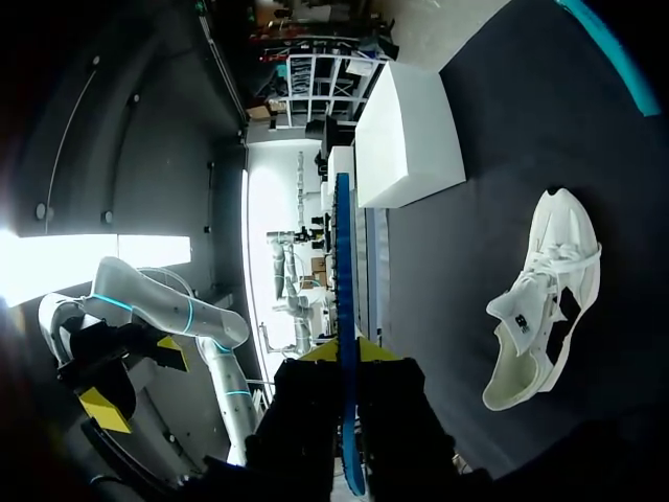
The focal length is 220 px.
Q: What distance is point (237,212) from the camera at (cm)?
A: 420.8 cm
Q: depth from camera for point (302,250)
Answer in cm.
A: 434.3 cm
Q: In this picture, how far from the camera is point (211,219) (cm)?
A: 409.7 cm
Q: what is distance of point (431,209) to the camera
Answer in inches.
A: 21.2 in
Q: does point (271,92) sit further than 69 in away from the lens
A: yes
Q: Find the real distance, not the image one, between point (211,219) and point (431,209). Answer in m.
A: 4.879 m
